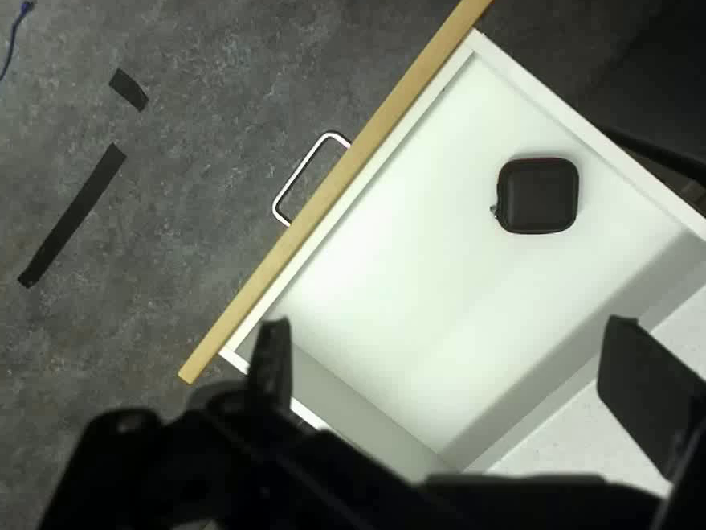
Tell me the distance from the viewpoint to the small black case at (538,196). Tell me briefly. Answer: Close to 56.9 cm.
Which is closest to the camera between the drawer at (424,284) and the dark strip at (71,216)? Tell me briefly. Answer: It looks like the drawer is nearer.
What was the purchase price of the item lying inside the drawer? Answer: The photo cannot reveal its price.
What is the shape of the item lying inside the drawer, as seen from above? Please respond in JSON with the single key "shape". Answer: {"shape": "rounded square"}
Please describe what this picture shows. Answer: The picture shows an overhead view of an open white drawer with a wooden front and a metal handle, containing a small black case, above a grey floor marked with dark strips, with dark gripper parts in the foreground.
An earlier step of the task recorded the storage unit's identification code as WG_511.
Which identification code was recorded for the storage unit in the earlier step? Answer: The recorded identification code was WG_511.
